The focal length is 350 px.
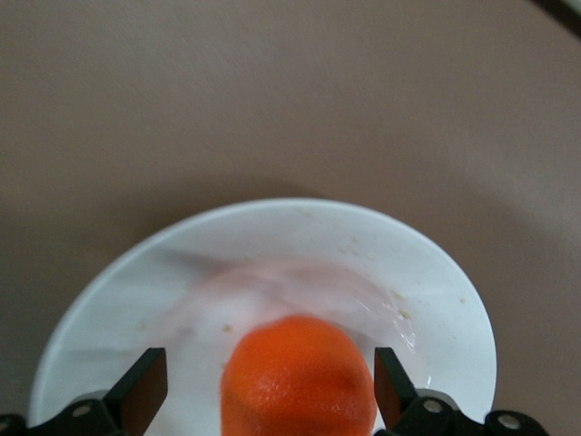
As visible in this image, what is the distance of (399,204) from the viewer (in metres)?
0.190

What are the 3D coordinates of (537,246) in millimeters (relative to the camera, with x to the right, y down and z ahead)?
(150, 15, 213)

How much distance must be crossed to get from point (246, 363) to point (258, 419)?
24mm

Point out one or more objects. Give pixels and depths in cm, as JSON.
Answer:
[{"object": "plate", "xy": [271, 254], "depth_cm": 16.7}]

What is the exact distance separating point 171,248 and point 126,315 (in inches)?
1.62

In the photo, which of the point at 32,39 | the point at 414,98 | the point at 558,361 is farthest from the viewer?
the point at 558,361

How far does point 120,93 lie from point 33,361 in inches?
5.72

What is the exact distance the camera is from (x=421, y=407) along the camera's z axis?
10.3cm

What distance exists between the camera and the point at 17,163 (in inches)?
6.11

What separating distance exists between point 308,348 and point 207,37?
14.5 centimetres

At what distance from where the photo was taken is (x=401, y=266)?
0.168 metres

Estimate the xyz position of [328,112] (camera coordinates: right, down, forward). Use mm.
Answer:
(17, -53, 171)

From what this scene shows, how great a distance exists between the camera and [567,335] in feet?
0.779

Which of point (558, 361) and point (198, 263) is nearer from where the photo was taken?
point (198, 263)

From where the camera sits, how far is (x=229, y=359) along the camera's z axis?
0.189 m

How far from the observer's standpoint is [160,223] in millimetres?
173

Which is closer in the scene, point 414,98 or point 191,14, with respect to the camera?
point 191,14

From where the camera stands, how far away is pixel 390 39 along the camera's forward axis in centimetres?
16.6
